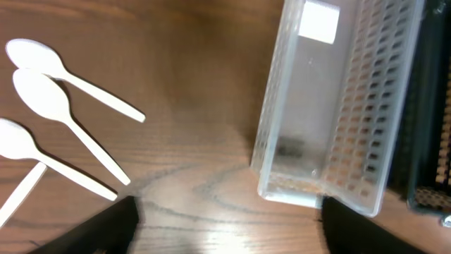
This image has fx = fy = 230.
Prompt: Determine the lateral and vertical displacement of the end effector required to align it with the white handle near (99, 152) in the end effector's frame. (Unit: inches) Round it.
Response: 6 inches to the left, 3 inches down

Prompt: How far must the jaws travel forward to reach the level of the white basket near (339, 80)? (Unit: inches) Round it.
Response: 9 inches

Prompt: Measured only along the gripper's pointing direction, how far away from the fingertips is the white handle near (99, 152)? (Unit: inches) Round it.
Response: 6 inches

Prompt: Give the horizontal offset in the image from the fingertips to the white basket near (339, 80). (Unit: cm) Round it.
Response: 15 centimetres to the right

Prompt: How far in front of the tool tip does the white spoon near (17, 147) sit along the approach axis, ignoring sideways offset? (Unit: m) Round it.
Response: 0.15 metres

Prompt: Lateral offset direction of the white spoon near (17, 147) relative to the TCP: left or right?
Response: left

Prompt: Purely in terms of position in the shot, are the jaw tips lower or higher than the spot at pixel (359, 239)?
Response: higher

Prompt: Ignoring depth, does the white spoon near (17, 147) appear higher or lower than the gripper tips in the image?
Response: higher

